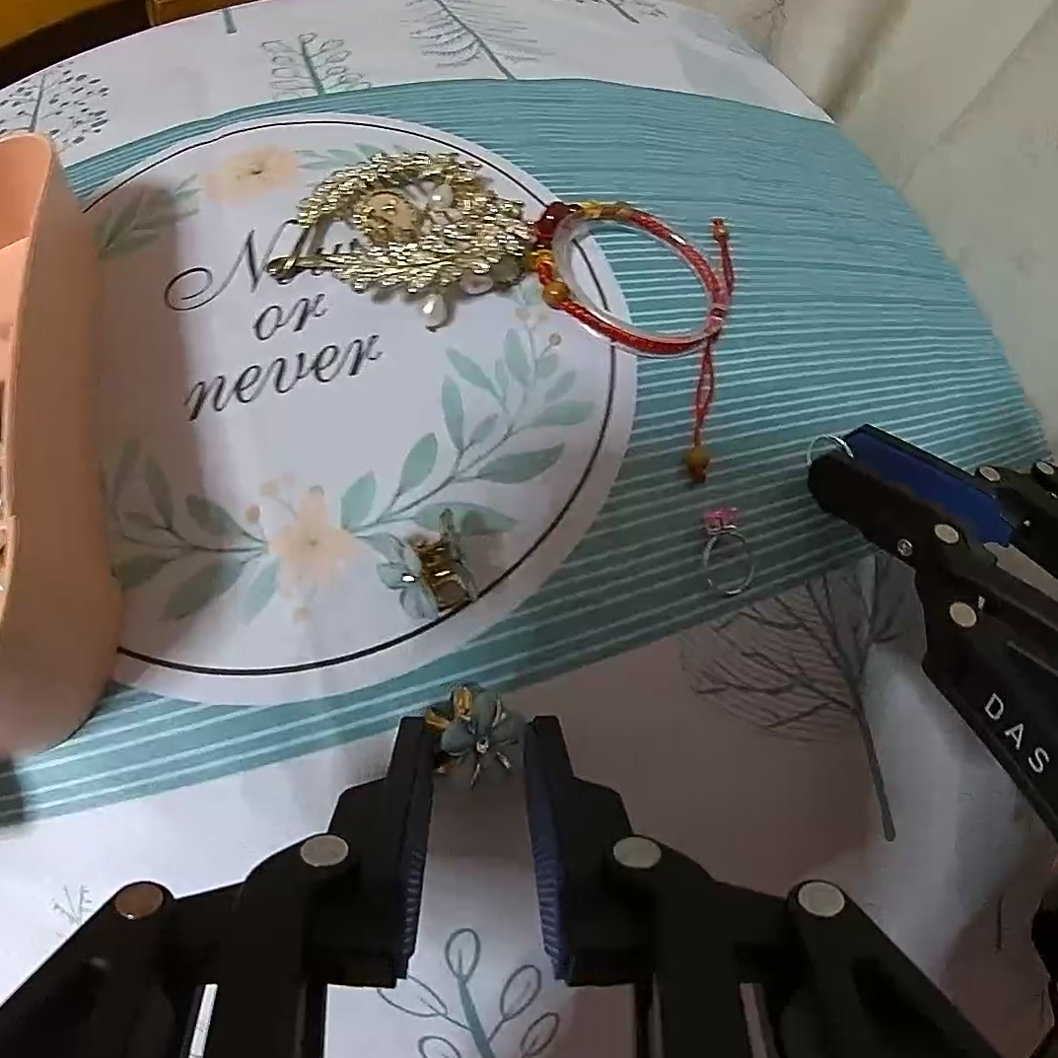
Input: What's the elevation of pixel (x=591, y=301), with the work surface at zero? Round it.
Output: 0 centimetres
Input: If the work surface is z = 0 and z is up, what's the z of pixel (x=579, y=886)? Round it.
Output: 6 centimetres
